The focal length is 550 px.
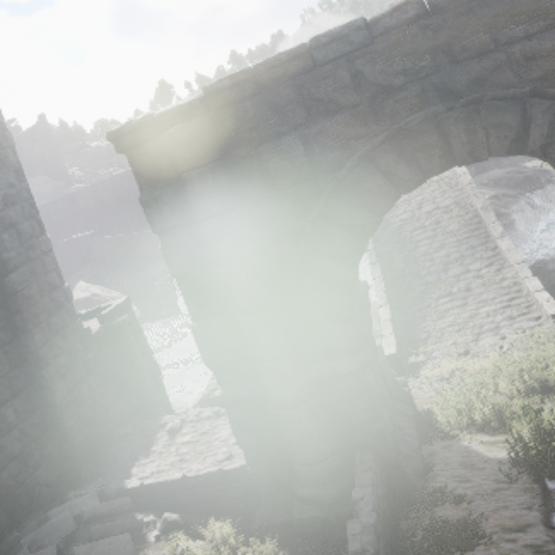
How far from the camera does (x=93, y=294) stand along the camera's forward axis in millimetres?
32132

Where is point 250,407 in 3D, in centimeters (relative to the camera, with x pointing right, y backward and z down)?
(-42, -772, 165)

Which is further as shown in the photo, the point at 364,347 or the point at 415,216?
the point at 415,216

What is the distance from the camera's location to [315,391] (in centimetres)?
734

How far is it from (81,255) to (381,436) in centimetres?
3995

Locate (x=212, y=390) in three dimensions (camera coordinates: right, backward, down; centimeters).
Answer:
(-92, -767, 145)

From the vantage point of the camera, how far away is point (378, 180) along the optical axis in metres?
6.60

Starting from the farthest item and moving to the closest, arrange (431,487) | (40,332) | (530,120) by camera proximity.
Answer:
(40,332) > (431,487) > (530,120)

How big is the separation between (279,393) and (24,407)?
15.9 feet

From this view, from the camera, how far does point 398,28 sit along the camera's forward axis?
19.9ft

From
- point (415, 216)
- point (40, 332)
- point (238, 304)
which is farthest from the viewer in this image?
point (415, 216)

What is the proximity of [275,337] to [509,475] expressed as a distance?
123 inches

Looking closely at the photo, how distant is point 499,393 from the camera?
10.4 metres

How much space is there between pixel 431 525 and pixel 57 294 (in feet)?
23.1

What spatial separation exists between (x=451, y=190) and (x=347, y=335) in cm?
1516

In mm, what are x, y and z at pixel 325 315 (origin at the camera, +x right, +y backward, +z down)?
(541, -7168, 406)

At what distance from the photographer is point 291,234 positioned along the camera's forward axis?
6956mm

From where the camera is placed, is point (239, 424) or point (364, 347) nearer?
point (364, 347)

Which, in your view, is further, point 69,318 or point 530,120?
point 69,318

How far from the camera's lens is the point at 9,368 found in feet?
29.9

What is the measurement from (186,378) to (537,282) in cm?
1330

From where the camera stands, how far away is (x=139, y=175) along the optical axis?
6.97m

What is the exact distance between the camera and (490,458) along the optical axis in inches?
313
